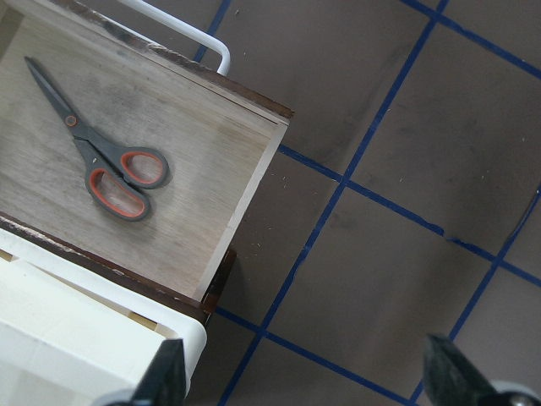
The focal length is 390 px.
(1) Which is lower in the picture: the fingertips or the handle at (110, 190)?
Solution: The fingertips
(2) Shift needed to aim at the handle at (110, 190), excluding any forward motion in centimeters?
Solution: Left: 17.9 centimeters and up: 4.6 centimeters
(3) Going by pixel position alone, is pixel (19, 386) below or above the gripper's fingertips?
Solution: Below
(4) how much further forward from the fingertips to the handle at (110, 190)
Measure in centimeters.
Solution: Around 24.4 centimeters
